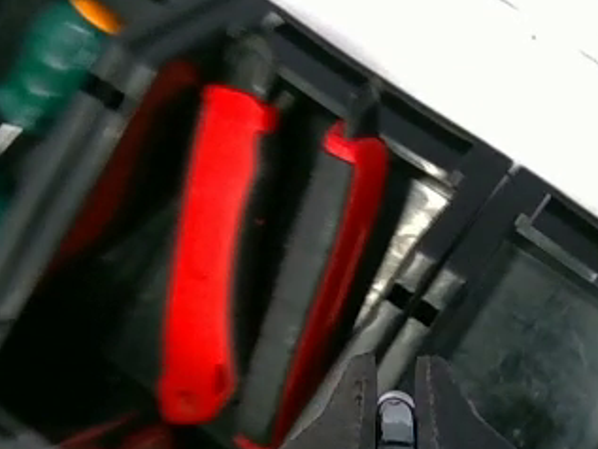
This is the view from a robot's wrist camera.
### How much more depth does the spot at (x=151, y=291) have than the spot at (x=336, y=159)? Reply in plain English.
Approximately 3.3 inches.

### From the camera, how far is the spot at (x=495, y=117)? Reply in plain English.
11.5 inches.

### Which sits closer to the camera, the spot at (x=397, y=299) or the spot at (x=168, y=29), in this frame? Reply in plain English.
The spot at (x=397, y=299) sits closer.

### From the spot at (x=85, y=414), how far is the spot at (x=397, y=299)? Reply in plain English.
My estimate is 5.4 inches.

### From the camera, how far is the spot at (x=85, y=414)? Reply in plain English.
The camera is 11.5 inches from the spot at (x=85, y=414).

### Range to the spot at (x=491, y=419)? Reply in plain English.
Around 11.4 inches.

